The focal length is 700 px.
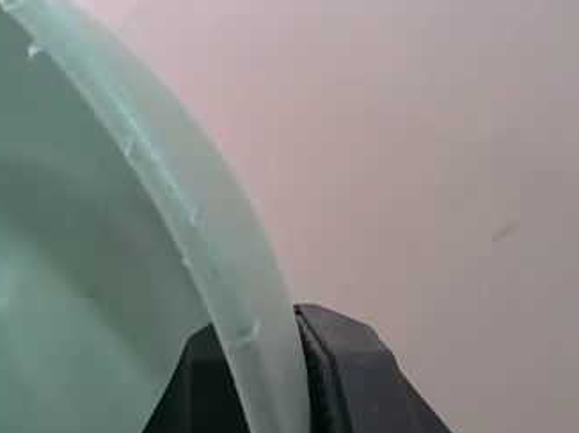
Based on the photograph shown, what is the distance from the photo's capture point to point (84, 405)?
12.3 centimetres

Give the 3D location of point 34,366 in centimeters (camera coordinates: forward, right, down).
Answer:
(12.5, -4.7, 2.8)

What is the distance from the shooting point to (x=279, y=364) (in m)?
0.067

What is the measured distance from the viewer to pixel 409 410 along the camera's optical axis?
68 millimetres

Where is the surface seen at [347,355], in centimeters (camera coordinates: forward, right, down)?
(7.3, 0.6, 1.4)

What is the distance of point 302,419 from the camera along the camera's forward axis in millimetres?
69

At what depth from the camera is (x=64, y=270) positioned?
11.9cm

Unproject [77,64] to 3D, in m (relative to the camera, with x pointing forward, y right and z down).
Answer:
(0.058, -0.017, -0.013)

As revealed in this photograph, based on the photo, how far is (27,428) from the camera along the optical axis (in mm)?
127

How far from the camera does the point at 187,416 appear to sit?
2.56 inches

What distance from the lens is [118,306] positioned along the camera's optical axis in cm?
11.6

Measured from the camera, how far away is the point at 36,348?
12.5 centimetres
